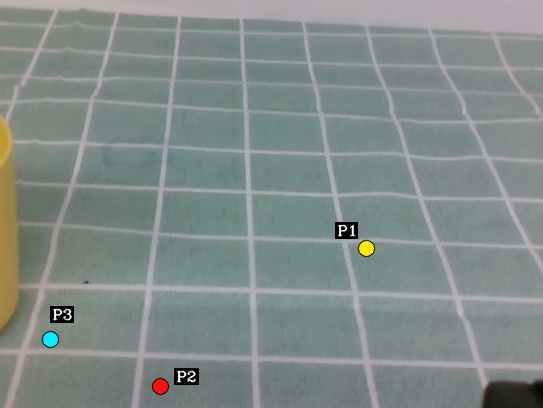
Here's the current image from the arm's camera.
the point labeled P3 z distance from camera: 30.4 centimeters
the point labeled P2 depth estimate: 29.1 centimeters
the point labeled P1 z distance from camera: 37.3 centimeters
